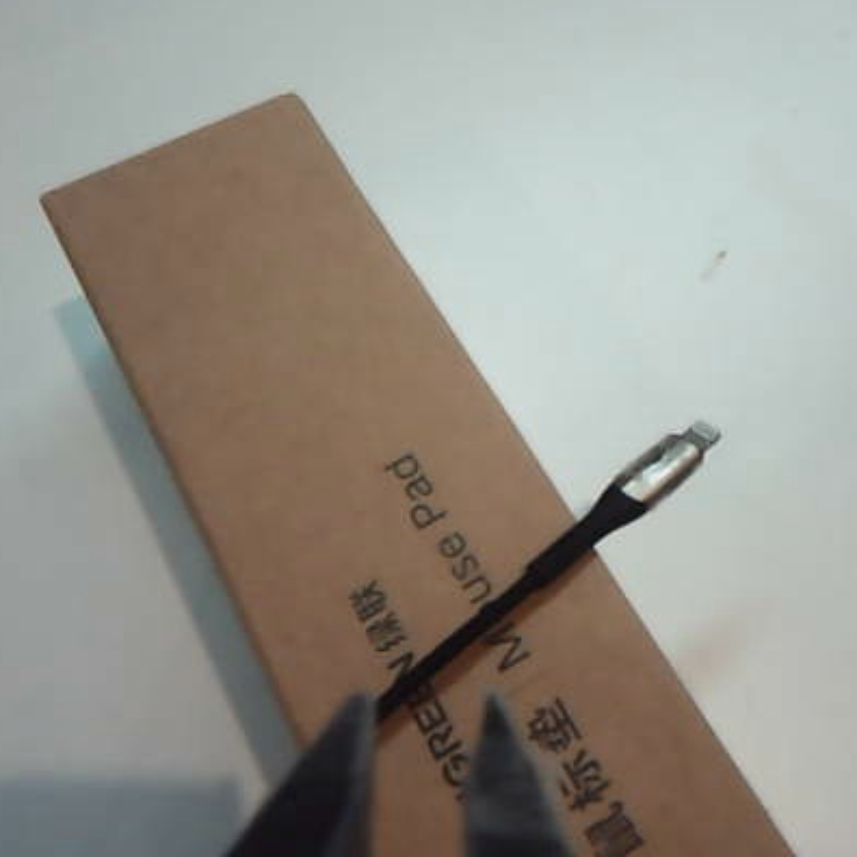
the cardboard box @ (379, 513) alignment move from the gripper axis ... 20mm left, then 46mm down
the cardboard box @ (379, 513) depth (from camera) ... 195mm
